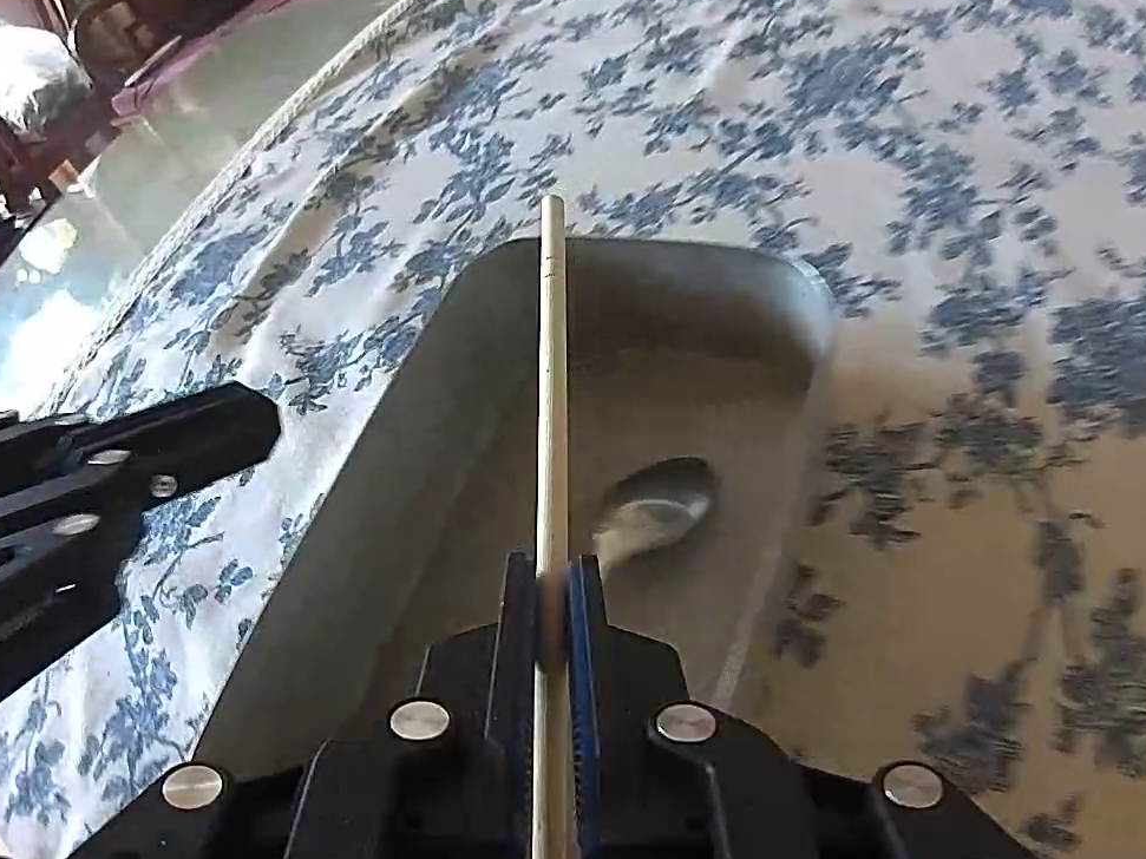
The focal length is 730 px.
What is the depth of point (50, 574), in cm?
9.5
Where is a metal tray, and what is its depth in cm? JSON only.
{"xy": [695, 347], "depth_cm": 24.4}
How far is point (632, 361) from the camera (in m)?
0.258
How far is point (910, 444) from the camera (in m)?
0.209
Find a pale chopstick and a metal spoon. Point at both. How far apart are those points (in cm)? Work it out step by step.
Pale chopstick: at (551, 432), depth ≈ 14.5 cm
Metal spoon: at (649, 512), depth ≈ 21.8 cm
Difference in the image plane ≈ 4.1 cm
Depth difference = 21.8 - 14.5 = 7.3 cm
Straight-line distance = √(difference in the image plane² + depth difference²) = √(4.1² + 7.3²) = 8.4 cm
